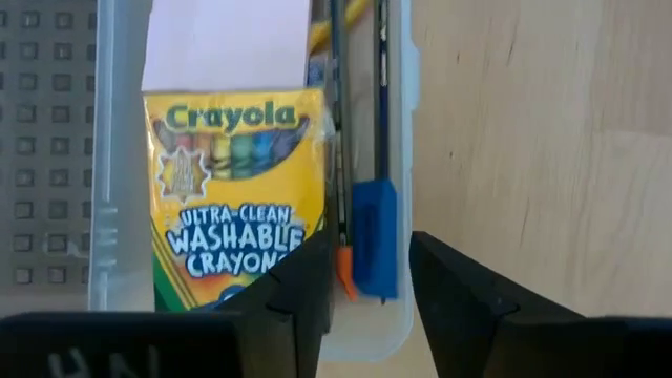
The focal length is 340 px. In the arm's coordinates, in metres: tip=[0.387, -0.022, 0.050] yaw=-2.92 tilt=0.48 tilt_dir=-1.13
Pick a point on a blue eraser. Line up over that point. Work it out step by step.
Blue eraser: at (375, 240)
Spot straight below the gripper: (372, 247)
Error right in the image ~ 0.001 m
Error up in the image ~ 0.002 m
Image right, in the arm's axes = (cos(yaw), sin(yaw)) = (cos(-2.92), sin(-2.92)) = (-0.976, -0.220)
Image up, in the arm's axes = (-sin(yaw), cos(yaw)) = (0.220, -0.976)
Move = error right * image right + error up * image up = 0.001 * (-0.976, -0.220) + 0.002 * (0.220, -0.976) = (-0.001, -0.002) m
Target = tip + move = (0.387, -0.022) + (-0.001, -0.002) = (0.386, -0.024) m
Length of the move = sqrt((-0.001)**2 + (-0.002)**2) = 0.002 m
Lined up to begin with (within 0.02 m)? 0.002 < 0.02, so yes
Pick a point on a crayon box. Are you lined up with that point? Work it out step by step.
Crayon box: at (233, 189)
Spot straight below the gripper: (372, 247)
Error right in the image ~ -0.053 m
Error up in the image ~ 0.023 m
Image right, in the arm's axes = (cos(yaw), sin(yaw)) = (cos(-2.92), sin(-2.92)) = (-0.976, -0.220)
Image up, in the arm's axes = (-sin(yaw), cos(yaw)) = (0.220, -0.976)
Move = error right * image right + error up * image up = -0.053 * (-0.976, -0.220) + 0.023 * (0.220, -0.976) = (0.057, -0.011) m
Target = tip + move = (0.387, -0.022) + (0.057, -0.011) = (0.444, -0.033) m
Length of the move = sqrt(0.057**2 + (-0.011)**2) = 0.058 m
Lined up (within 0.02 m)? 0.058 >= 0.02, so no
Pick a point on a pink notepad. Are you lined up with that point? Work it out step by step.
Pink notepad: at (227, 42)
Spot straight below the gripper: (372, 247)
Error right in the image ~ -0.064 m
Error up in the image ~ 0.092 m
Image right, in the arm's axes = (cos(yaw), sin(yaw)) = (cos(-2.92), sin(-2.92)) = (-0.976, -0.220)
Image up, in the arm's axes = (-sin(yaw), cos(yaw)) = (0.220, -0.976)
Move = error right * image right + error up * image up = -0.064 * (-0.976, -0.220) + 0.092 * (0.220, -0.976) = (0.083, -0.076) m
Target = tip + move = (0.387, -0.022) + (0.083, -0.076) = (0.470, -0.098) m
Length of the move = sqrt(0.083**2 + (-0.076)**2) = 0.113 m
Lined up (within 0.02 m)? 0.113 >= 0.02, so no
